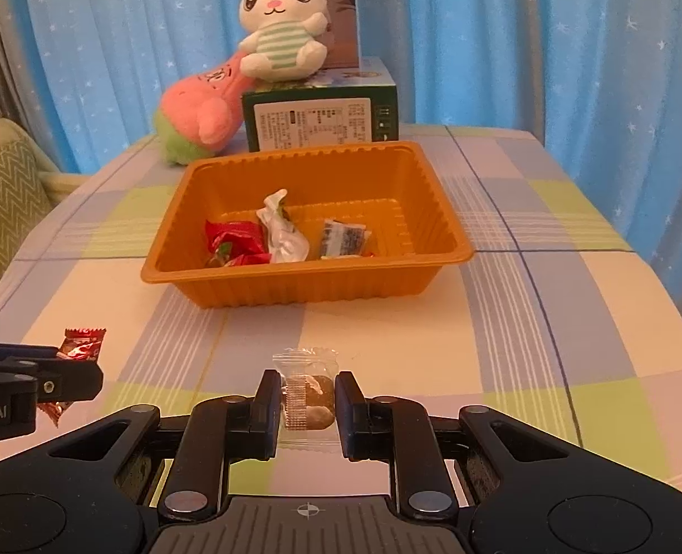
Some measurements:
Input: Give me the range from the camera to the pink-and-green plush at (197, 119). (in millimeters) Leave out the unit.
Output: 564
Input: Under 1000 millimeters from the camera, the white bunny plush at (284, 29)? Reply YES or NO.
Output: YES
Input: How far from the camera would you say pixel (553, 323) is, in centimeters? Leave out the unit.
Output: 34.2
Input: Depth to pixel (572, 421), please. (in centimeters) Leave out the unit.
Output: 26.4
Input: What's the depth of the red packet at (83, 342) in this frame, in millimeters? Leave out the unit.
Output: 178
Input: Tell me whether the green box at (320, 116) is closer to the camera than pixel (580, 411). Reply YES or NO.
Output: NO
